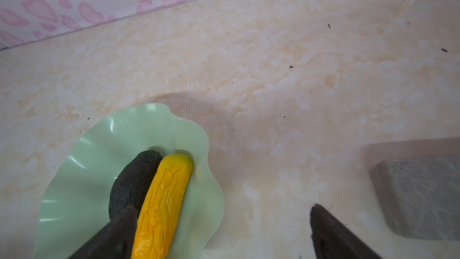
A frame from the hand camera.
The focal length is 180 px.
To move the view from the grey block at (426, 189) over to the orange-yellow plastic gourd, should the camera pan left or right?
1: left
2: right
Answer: 1: left
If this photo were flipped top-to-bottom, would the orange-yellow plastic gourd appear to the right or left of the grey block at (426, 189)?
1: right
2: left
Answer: 2: left
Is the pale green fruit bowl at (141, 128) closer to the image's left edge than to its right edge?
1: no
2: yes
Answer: 2: yes
